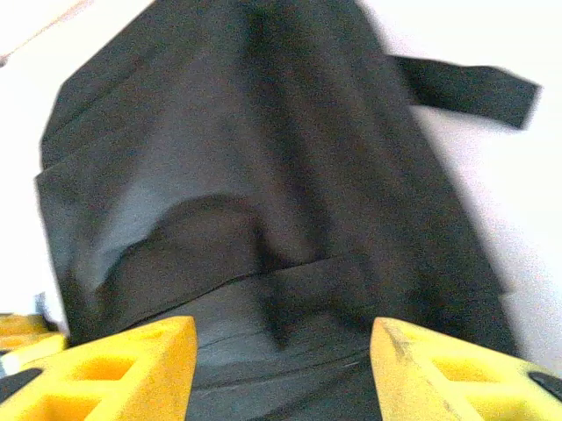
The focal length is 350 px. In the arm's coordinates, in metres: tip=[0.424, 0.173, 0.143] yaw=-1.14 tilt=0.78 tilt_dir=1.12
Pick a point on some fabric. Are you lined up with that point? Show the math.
Fabric: at (242, 179)
Going straight down, the gripper lands at: (370, 299)
Offset right in the picture ≈ -0.060 m
Offset up in the picture ≈ 0.058 m
Picture right, in the arm's axes = (cos(yaw), sin(yaw)) = (cos(-1.14), sin(-1.14)) = (0.418, -0.909)
Picture up, in the arm's axes = (-sin(yaw), cos(yaw)) = (0.909, 0.418)
Move = offset right × picture right + offset up × picture up = -0.060 × (0.418, -0.909) + 0.058 × (0.909, 0.418) = (0.028, 0.079) m
Goal = tip + move = (0.424, 0.173) + (0.028, 0.079) = (0.452, 0.252) m
Length of the move = √(0.028² + 0.079²) = 0.084 m
Lined up (within 0.02 m)? 0.084 ≥ 0.02, so no
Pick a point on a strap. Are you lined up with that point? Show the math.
Strap: at (485, 91)
Going straight down, the gripper lands at: (370, 299)
Offset right in the picture ≈ 0.048 m
Offset up in the picture ≈ 0.105 m
Picture right, in the arm's axes = (cos(yaw), sin(yaw)) = (cos(-1.14), sin(-1.14)) = (0.418, -0.909)
Picture up, in the arm's axes = (-sin(yaw), cos(yaw)) = (0.909, 0.418)
Move = offset right × picture right + offset up × picture up = 0.048 × (0.418, -0.909) + 0.105 × (0.909, 0.418) = (0.116, 0.000) m
Goal = tip + move = (0.424, 0.173) + (0.116, 0.000) = (0.540, 0.173) m
Length of the move = √(0.116² + 0.000²) = 0.116 m
Lined up (within 0.02 m)? 0.116 ≥ 0.02, so no
